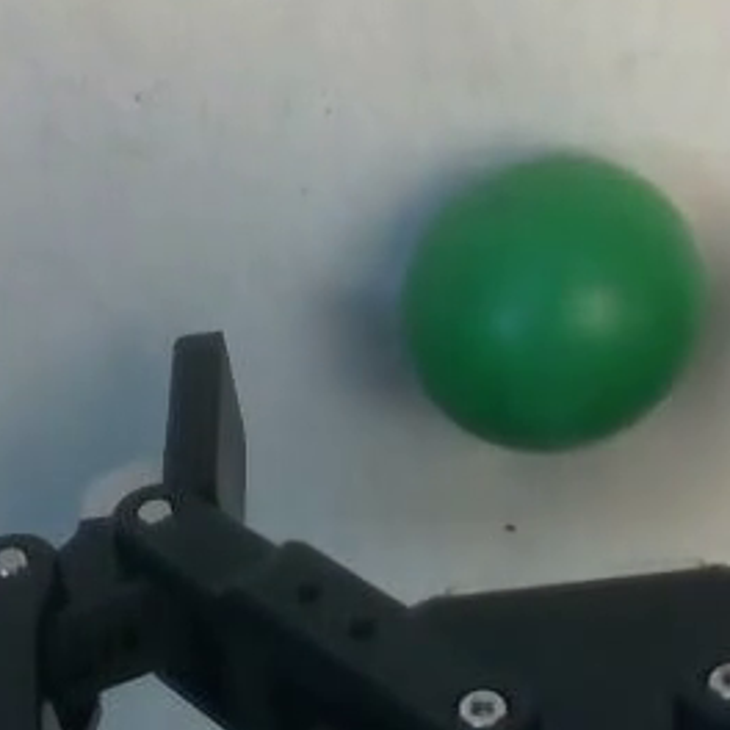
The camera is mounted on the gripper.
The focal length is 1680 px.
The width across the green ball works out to 0.044 m.
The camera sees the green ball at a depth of 0.231 m.
